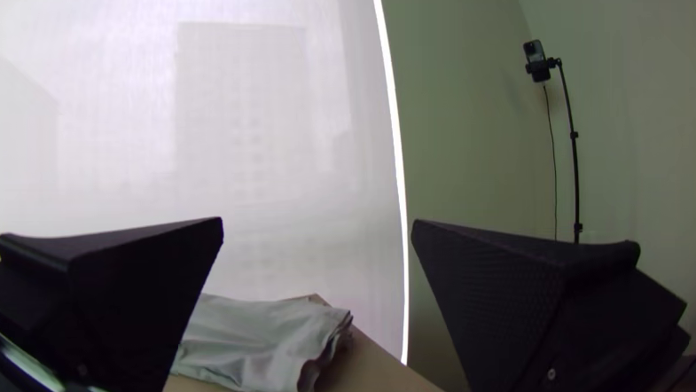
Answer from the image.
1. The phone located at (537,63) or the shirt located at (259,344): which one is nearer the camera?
the shirt
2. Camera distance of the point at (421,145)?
approximately 0.794 metres
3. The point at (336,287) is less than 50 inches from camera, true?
yes
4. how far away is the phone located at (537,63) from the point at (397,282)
approximately 0.866 metres
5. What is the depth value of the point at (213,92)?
approximately 0.547 metres
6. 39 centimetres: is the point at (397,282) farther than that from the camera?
yes
